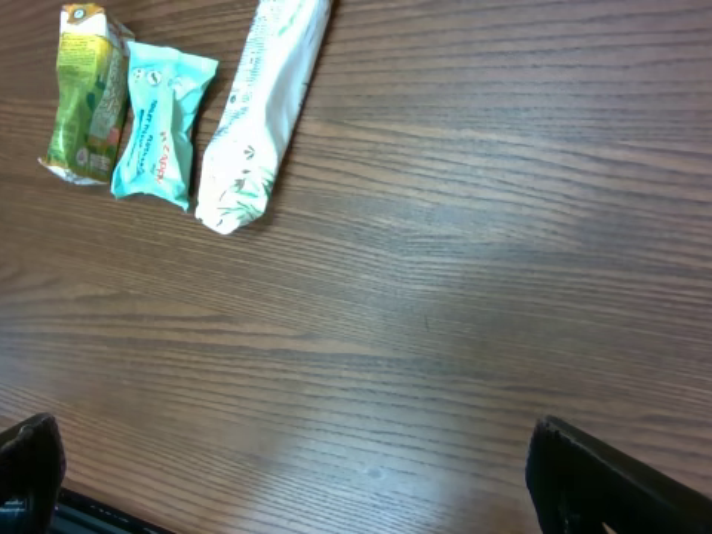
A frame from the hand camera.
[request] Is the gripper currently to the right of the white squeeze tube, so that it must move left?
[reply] yep
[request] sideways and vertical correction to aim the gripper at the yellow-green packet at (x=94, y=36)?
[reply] left 15.3 centimeters, up 7.9 centimeters
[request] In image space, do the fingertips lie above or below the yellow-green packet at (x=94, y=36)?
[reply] below
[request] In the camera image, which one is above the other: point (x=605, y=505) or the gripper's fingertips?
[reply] the gripper's fingertips
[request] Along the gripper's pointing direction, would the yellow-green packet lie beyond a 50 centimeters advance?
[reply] nope
